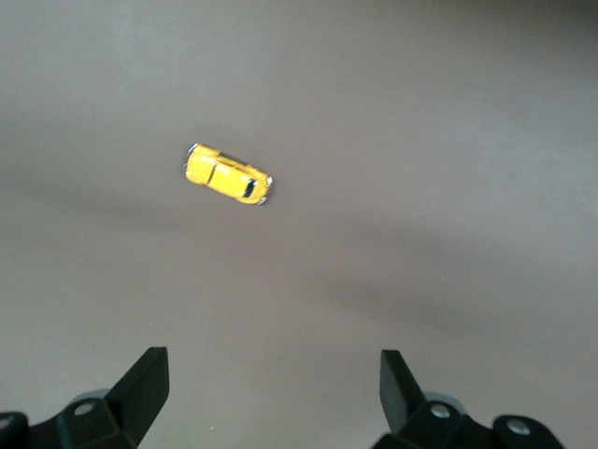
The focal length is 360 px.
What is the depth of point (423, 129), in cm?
46.6
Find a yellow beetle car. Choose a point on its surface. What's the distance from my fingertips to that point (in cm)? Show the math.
Where the fingertips would meet: at (277, 357), depth ≈ 16.4 cm
Yellow beetle car: at (212, 168), depth ≈ 44.6 cm
Forward = object depth − fingertip depth = 44.6 − 16.4 = 28.2 cm
Right of the fingertips ≈ -9.9 cm
Down from the fingertips ≈ -13.0 cm
Distance = √(forward² + right² + down²) = √(28.2² + (-9.9)² + (-13.0)²) = 32.6 cm
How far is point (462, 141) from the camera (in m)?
0.469
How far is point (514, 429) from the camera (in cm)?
9.4
